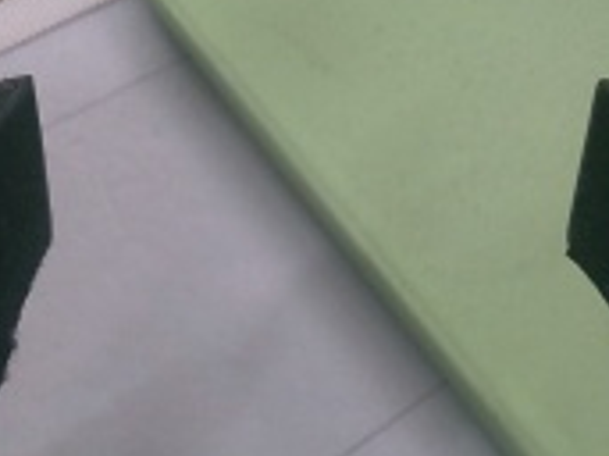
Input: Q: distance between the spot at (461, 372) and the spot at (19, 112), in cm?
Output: Just about 8.6 centimetres.
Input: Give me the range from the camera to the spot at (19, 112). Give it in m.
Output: The spot at (19, 112) sits about 0.099 metres away.
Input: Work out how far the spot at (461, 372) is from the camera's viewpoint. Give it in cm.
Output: It's roughly 13.9 centimetres from the lens.
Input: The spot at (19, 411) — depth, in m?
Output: 0.140 metres.
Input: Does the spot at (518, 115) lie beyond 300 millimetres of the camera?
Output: no
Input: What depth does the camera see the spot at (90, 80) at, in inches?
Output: Maybe 6.9 inches.
